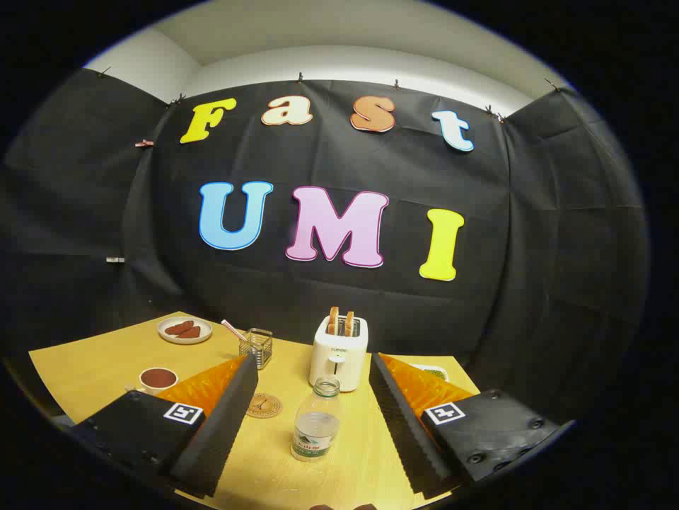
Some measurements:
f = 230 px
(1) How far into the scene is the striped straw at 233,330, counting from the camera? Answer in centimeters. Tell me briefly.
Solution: 51.9 cm, roughly.
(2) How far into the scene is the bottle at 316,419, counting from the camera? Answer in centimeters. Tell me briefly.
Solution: 20.9 cm, roughly.
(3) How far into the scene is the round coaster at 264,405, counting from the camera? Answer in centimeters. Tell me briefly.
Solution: 37.0 cm, roughly.
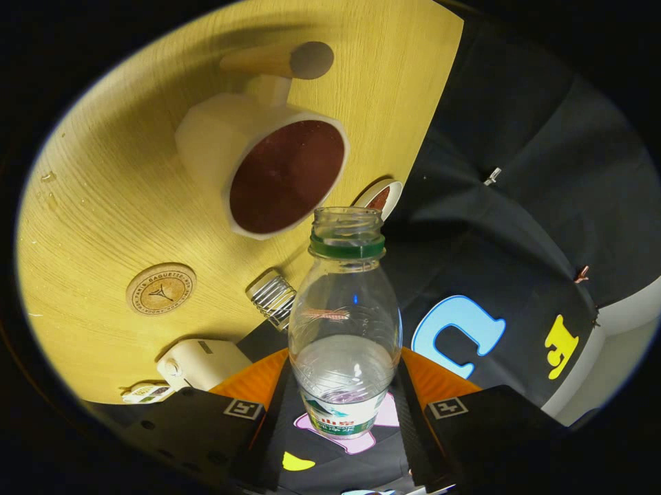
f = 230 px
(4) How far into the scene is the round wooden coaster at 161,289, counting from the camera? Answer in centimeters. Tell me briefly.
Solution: 23.0 cm, roughly.
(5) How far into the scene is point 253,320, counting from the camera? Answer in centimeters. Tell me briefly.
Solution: 54.7 cm, roughly.
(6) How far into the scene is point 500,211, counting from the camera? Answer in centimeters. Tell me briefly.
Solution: 76.0 cm, roughly.
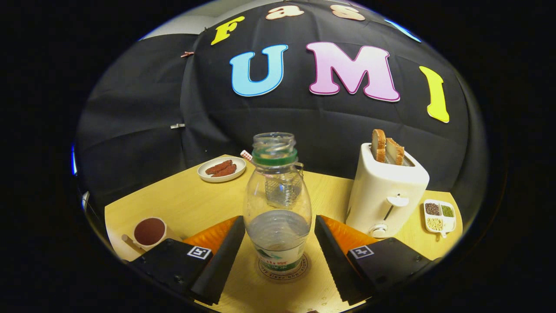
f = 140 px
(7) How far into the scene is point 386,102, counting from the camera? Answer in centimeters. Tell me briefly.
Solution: 36.0 cm, roughly.
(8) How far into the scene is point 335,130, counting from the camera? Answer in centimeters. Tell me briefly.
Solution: 49.6 cm, roughly.
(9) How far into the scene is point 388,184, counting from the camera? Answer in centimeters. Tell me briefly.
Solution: 15.8 cm, roughly.
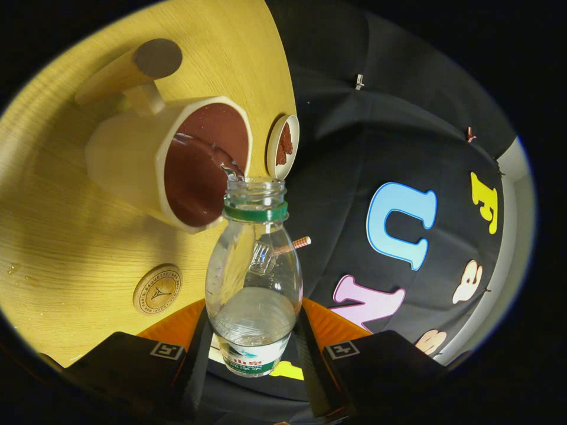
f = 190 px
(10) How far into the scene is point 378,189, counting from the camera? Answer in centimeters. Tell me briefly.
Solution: 66.3 cm, roughly.
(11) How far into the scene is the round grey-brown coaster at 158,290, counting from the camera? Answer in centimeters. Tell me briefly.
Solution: 22.2 cm, roughly.
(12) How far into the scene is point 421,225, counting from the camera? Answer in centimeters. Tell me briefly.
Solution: 60.4 cm, roughly.
